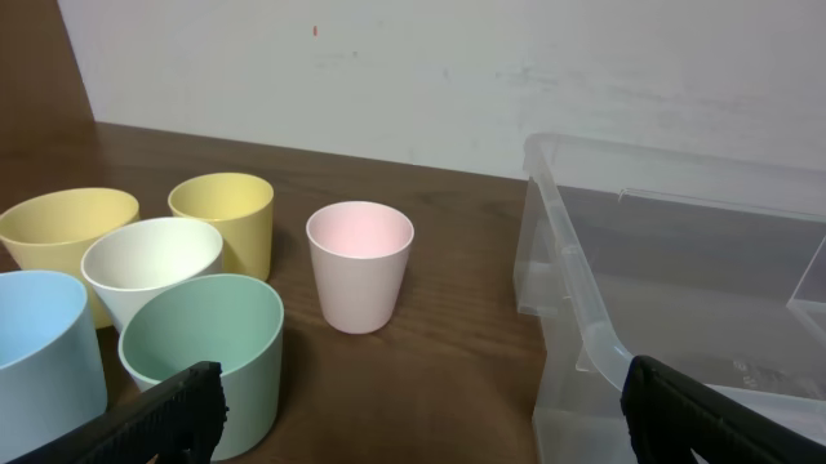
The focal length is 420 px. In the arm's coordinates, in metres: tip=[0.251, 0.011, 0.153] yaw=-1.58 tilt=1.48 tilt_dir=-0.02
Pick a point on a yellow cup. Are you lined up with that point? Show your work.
Yellow cup: pixel (53, 226)
Going straight down, the gripper lands: below the image
Offset right in the image ≈ -0.253 m
Offset up in the image ≈ 0.196 m
Image right, in the arm's axes = (cos(yaw), sin(yaw)) = (cos(-1.58), sin(-1.58)) = (-0.009, -1.000)
Image up, in the arm's axes = (-sin(yaw), cos(yaw)) = (1.000, -0.009)
Move = offset right · image right + offset up · image up = -0.253 · (-0.009, -1.000) + 0.196 · (1.000, -0.009) = (0.198, 0.251) m
New position = tip + move = (0.251, 0.011) + (0.198, 0.251) = (0.449, 0.262) m
Distance to move = √(0.198² + 0.251²) = 0.320 m
Lined up (within 0.02 m)? 0.320 ≥ 0.02, so no
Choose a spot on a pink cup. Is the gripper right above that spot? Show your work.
Pink cup: pixel (359, 232)
Going straight down, the gripper lands: below the image
Offset right in the image ≈ -0.032 m
Offset up in the image ≈ 0.228 m
Image right, in the arm's axes = (cos(yaw), sin(yaw)) = (cos(-1.58), sin(-1.58)) = (-0.009, -1.000)
Image up, in the arm's axes = (-sin(yaw), cos(yaw)) = (1.000, -0.009)
Move = offset right · image right + offset up · image up = -0.032 · (-0.009, -1.000) + 0.228 · (1.000, -0.009) = (0.228, 0.030) m
New position = tip + move = (0.251, 0.011) + (0.228, 0.030) = (0.479, 0.041) m
Distance to move = √(0.228² + 0.030²) = 0.230 m
Lined up (within 0.02 m)? 0.230 ≥ 0.02, so no
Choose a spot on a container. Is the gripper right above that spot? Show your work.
Container: pixel (669, 270)
Going straight down, the gripper lands: below the image
Offset right in the image ≈ 0.275 m
Offset up in the image ≈ 0.275 m
Image right, in the arm's axes = (cos(yaw), sin(yaw)) = (cos(-1.58), sin(-1.58)) = (-0.009, -1.000)
Image up, in the arm's axes = (-sin(yaw), cos(yaw)) = (1.000, -0.009)
Move = offset right · image right + offset up · image up = 0.275 · (-0.009, -1.000) + 0.275 · (1.000, -0.009) = (0.273, -0.277) m
New position = tip + move = (0.251, 0.011) + (0.273, -0.277) = (0.524, -0.266) m
Distance to move = √(0.273² + (-0.277)²) = 0.389 m
Lined up (within 0.02 m)? 0.389 ≥ 0.02, so no
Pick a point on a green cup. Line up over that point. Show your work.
Green cup: pixel (213, 320)
Going straight down, the gripper lands: below the image
Offset right in the image ≈ -0.109 m
Offset up in the image ≈ 0.124 m
Image right, in the arm's axes = (cos(yaw), sin(yaw)) = (cos(-1.58), sin(-1.58)) = (-0.009, -1.000)
Image up, in the arm's axes = (-sin(yaw), cos(yaw)) = (1.000, -0.009)
Move = offset right · image right + offset up · image up = -0.109 · (-0.009, -1.000) + 0.124 · (1.000, -0.009) = (0.125, 0.108) m
New position = tip + move = (0.251, 0.011) + (0.125, 0.108) = (0.376, 0.119) m
Distance to move = √(0.125² + 0.108²) = 0.165 m
Lined up already (within 0.02 m)? 0.165 ≥ 0.02, so no
